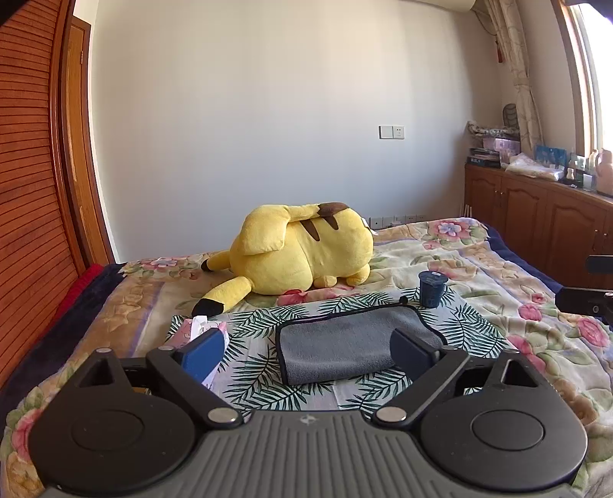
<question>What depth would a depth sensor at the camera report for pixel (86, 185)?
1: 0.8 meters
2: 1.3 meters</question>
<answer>2</answer>
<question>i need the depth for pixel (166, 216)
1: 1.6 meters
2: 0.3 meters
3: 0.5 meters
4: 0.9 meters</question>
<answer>1</answer>
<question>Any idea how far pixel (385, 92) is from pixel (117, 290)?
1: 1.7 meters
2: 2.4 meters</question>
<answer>1</answer>
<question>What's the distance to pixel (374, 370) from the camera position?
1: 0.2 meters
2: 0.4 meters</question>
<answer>2</answer>
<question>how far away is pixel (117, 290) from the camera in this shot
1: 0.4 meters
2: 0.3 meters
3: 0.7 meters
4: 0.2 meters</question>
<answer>3</answer>
